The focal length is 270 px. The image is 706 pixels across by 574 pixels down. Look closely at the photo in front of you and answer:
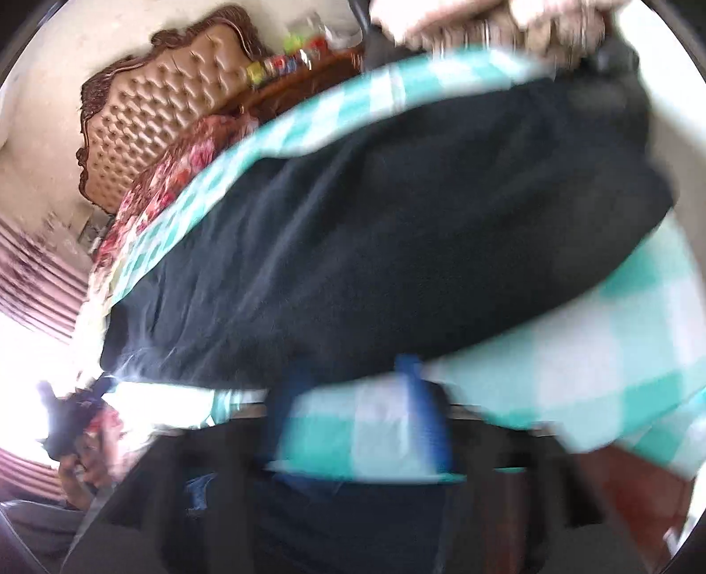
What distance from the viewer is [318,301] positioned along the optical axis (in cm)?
21.7

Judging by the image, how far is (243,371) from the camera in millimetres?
227

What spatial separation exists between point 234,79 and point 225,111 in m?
0.223

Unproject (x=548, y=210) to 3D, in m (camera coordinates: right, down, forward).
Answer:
(0.133, -0.053, 0.147)

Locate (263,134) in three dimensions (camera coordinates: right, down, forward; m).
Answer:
(-0.206, -0.352, 0.537)

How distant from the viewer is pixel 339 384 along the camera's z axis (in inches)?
7.25

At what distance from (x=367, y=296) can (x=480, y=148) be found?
160mm

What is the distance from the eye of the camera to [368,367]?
0.568ft

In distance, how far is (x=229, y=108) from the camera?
4.010 ft

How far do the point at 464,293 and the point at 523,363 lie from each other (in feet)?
0.191

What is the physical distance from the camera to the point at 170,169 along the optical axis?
1.070 m

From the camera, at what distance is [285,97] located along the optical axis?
3.011ft

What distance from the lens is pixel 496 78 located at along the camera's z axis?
0.893 feet

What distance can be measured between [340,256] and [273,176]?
6.92 inches

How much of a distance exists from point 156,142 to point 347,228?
6.389 ft

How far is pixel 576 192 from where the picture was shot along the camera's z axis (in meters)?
0.138

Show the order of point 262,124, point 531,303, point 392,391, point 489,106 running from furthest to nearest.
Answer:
1. point 262,124
2. point 489,106
3. point 392,391
4. point 531,303

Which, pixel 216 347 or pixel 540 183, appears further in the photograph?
pixel 216 347

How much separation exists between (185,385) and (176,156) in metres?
1.356

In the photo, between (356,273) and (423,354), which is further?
(356,273)

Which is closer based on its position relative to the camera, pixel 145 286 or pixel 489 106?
pixel 489 106

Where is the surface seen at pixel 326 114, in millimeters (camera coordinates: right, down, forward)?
(-48, -312, 423)

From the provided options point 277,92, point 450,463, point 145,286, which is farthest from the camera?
point 277,92
